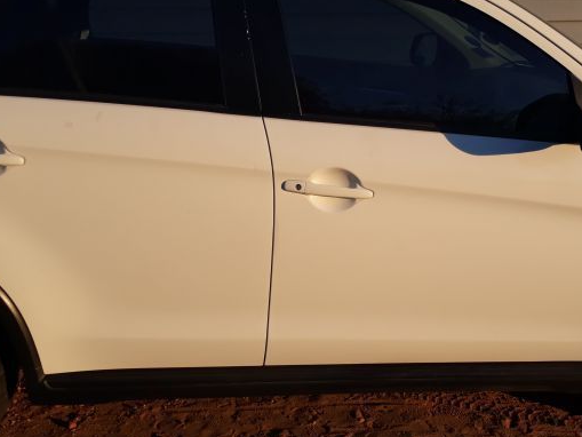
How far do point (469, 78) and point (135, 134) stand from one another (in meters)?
1.18

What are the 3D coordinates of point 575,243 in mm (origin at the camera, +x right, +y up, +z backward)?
(992, -86, -2431)

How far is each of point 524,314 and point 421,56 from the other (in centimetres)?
103

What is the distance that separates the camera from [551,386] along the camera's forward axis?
262 cm

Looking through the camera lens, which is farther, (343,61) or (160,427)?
(160,427)

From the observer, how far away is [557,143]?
2.40m

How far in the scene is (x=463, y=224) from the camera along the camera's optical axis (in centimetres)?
242

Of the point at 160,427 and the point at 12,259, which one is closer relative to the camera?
the point at 12,259

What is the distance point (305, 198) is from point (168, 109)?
55 centimetres

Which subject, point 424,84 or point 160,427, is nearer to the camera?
point 424,84

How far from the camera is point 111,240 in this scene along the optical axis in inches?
96.9

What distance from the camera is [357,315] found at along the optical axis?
2.53 m

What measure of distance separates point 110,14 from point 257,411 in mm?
1748

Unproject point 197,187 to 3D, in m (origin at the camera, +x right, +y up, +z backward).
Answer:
(-0.31, 0.10, -2.40)

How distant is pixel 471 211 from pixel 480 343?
517 mm

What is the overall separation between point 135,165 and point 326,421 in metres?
1.42

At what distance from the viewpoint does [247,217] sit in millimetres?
2425

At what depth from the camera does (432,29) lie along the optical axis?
2.67 metres

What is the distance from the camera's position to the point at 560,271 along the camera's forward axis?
8.08ft

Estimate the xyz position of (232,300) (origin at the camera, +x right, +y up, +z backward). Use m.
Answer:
(-0.20, -0.28, -2.52)

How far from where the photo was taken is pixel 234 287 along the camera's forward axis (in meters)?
2.50
